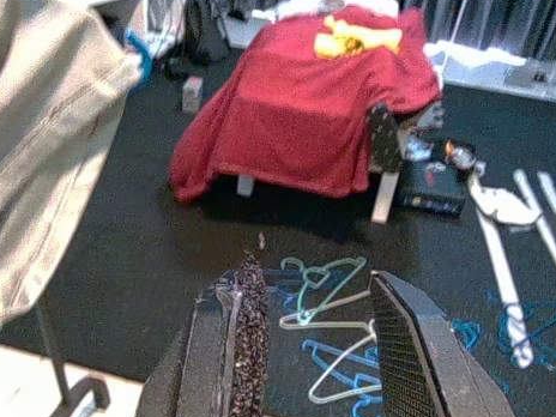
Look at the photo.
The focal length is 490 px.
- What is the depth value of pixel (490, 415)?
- 2.8 in
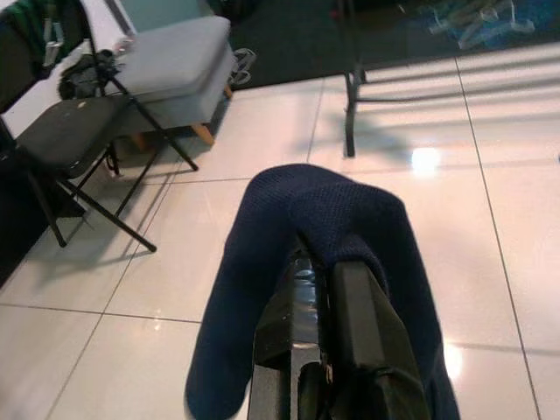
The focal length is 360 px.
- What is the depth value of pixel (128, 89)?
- 47.3 in
